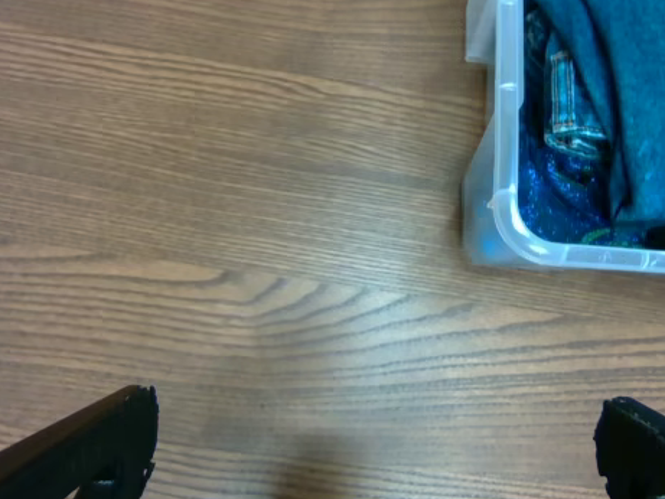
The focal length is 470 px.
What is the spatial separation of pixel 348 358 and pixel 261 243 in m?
0.10

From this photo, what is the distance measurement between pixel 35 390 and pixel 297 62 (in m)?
0.30

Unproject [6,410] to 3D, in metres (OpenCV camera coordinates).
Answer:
(-0.214, 0.106, 0.332)

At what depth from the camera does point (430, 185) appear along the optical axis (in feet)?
1.18

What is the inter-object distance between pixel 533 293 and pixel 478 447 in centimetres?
12.0

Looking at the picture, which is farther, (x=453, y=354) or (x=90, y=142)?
(x=90, y=142)

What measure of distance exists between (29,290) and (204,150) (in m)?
0.15

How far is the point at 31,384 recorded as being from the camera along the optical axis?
33.5 cm

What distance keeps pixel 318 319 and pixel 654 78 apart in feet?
0.84

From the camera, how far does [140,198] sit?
14.08 inches

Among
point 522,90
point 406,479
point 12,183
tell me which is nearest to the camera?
point 522,90

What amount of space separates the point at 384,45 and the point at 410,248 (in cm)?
17.1

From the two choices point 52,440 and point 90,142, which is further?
point 90,142

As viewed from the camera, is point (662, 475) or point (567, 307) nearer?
point (662, 475)

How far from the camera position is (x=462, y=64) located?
1.244 feet

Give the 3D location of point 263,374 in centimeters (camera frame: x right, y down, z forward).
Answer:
(-4.7, 8.7, 33.4)

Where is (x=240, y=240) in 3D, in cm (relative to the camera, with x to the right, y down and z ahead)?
(-6.6, -0.7, 35.1)

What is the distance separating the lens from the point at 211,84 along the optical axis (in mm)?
374

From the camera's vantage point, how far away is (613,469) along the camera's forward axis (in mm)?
85

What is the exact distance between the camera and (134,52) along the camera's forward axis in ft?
1.25

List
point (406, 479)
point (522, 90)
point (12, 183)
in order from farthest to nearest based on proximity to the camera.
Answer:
point (12, 183) → point (406, 479) → point (522, 90)

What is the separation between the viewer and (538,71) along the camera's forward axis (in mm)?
293

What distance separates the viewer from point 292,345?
0.34 m
